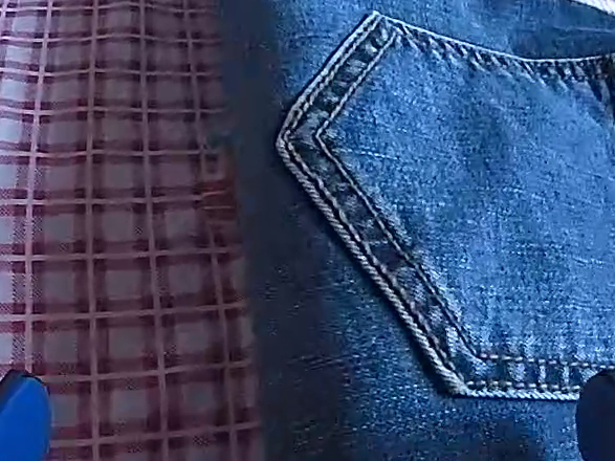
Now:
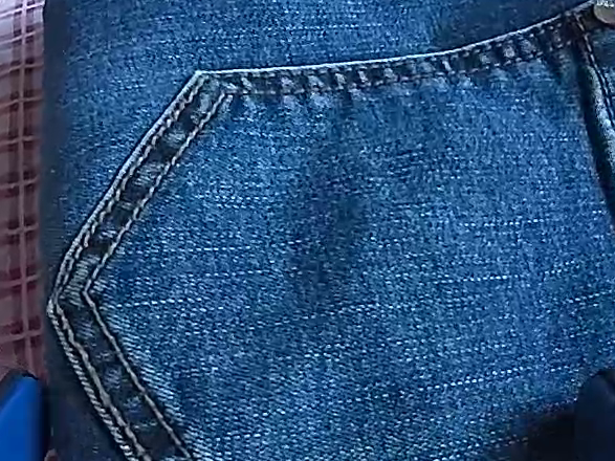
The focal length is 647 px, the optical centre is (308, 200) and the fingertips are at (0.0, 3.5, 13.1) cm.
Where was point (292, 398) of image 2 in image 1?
[481, 239]
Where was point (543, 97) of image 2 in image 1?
[590, 106]
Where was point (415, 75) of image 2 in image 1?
[510, 67]
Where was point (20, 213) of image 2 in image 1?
[143, 96]
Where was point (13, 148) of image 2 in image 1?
[135, 41]
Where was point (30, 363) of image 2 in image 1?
[151, 225]
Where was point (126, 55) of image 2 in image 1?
out of view
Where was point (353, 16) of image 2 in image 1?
[464, 14]
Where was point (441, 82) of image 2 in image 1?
[528, 76]
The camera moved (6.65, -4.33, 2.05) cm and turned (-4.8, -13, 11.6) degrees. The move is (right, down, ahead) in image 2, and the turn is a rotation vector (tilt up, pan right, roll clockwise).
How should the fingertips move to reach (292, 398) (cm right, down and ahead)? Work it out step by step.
In image 1: (481, 239)
Lens distortion: small
Corrected for the turn = (481, 239) rotated by (4.8, 13, -11.6) degrees = (650, 131)
Parallax in x = 650 - 292 = 358 px
Pixels from centre = 650 - 308 = 342 px
Depth = (focal length * move right - pixels from centre * move ahead) / parallax = (647 * 6.65 - 342 * 2.05) / 358 = (4302.55 - 701.1) / 358 = 3601.45 / 358 = 10.1 cm
Right of the camera = (x - centre x) * depth / focal length = (292 - 308) * 10.1 / 647 = -0.2 cm
Down from the camera = (y - centre y) * depth / focal length = (398 - 200) * 10.1 / 647 = 3.1 cm
From the fingertips = (right, down, depth) - fingertips = (-0.2, 3.1, 10.1) - (0.0, 3.5, 13.1) = (-0.2, -0.4, -3.0) cm
Would the fingertips close on that exact spot? maybe
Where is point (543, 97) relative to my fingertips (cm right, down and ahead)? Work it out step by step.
In image 1: (590, 106)
Lens distortion: too large to triangulate
Depth by eye: about 14.0 cm
Right of the camera: about 5.4 cm
Down from the camera: about -2.4 cm
From the fingertips = (right, down, depth) - fingertips = (5.4, -2.4, 14.0) - (0.0, 3.5, 13.1) = (5.4, -5.9, 0.9) cm
Would the fingertips close on that exact spot? no
